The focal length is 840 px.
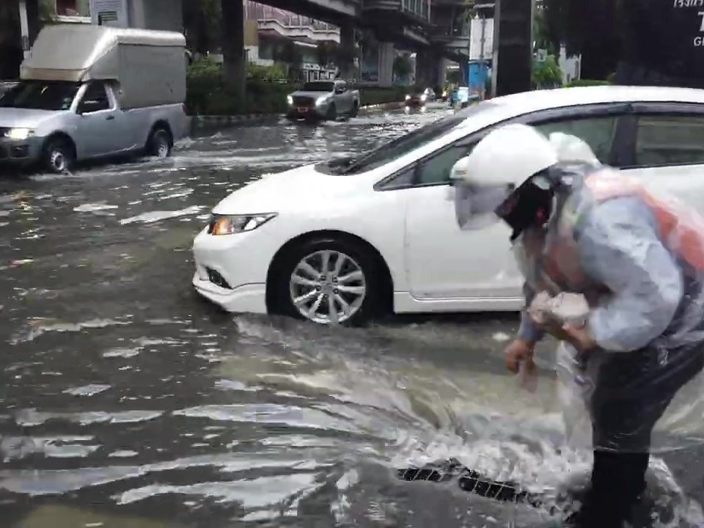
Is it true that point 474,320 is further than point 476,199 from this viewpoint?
Yes

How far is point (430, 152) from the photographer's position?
5.57 m

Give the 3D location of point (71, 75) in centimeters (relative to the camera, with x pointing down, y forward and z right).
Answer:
(-338, 1495, -503)

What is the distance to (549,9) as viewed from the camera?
34.6 m

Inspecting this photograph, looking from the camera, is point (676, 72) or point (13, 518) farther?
point (676, 72)

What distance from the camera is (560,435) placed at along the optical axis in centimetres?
401

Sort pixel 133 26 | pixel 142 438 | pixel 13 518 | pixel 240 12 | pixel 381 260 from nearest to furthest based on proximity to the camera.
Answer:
pixel 13 518 → pixel 142 438 → pixel 381 260 → pixel 133 26 → pixel 240 12

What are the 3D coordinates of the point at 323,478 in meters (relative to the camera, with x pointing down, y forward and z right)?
(0.95, 3.73, -0.13)

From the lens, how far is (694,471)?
148 inches

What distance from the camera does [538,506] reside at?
3.44 meters

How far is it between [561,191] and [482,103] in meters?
3.69

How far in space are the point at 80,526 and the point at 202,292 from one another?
108 inches

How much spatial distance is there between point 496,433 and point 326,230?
1.92 metres

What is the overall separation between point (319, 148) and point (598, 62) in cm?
1478

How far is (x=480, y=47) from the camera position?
19.3m

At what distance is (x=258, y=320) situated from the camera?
5.70m

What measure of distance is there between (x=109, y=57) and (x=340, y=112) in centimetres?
2094

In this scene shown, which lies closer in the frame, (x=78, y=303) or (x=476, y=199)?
(x=476, y=199)

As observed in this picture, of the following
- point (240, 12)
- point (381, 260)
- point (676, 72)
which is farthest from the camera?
point (240, 12)

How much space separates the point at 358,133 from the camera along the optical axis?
28.0 meters

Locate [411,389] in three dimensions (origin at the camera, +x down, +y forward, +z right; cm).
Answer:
(71, 477, 33)

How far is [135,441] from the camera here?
160 inches

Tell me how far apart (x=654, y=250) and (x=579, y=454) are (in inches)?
47.9
